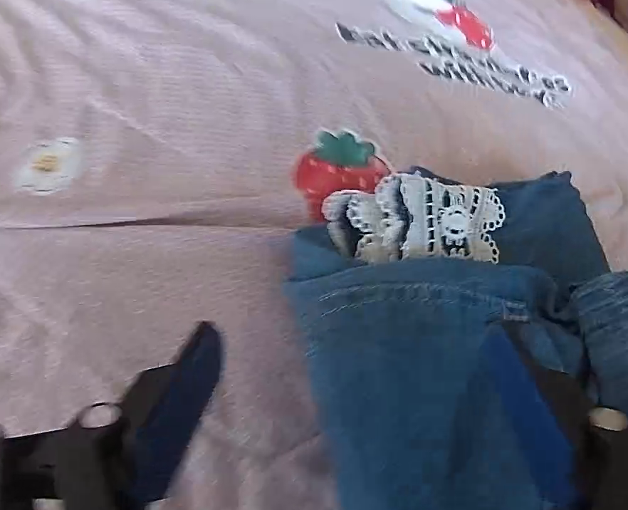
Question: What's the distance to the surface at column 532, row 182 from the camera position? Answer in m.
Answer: around 0.210 m

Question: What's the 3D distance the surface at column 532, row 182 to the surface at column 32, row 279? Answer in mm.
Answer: around 242 mm

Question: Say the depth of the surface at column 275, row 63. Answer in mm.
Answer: around 254 mm

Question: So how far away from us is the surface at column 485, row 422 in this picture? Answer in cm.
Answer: around 12.3 cm

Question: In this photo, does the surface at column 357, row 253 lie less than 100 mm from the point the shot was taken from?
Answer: nope

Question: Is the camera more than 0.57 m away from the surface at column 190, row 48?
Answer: nope

